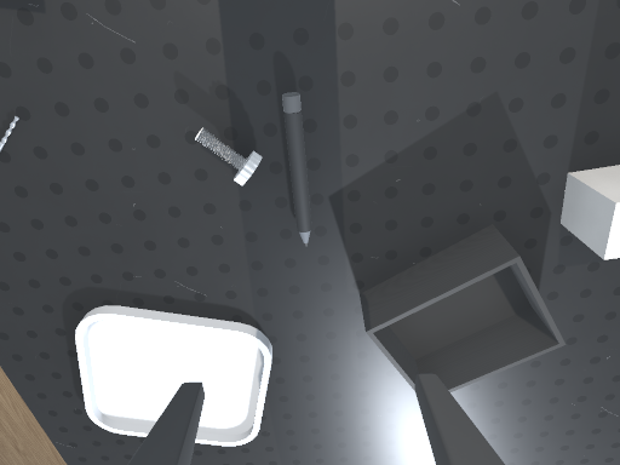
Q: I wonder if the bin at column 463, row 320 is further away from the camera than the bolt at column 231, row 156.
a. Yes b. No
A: a.
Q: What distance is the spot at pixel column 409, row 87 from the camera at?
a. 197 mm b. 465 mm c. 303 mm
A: c.
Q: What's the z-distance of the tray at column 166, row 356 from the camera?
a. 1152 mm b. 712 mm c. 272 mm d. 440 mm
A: d.
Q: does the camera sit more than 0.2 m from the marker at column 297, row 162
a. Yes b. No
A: a.
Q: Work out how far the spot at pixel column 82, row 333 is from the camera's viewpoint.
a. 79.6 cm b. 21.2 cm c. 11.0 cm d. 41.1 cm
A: d.
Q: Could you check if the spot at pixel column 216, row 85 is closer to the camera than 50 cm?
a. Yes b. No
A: a.
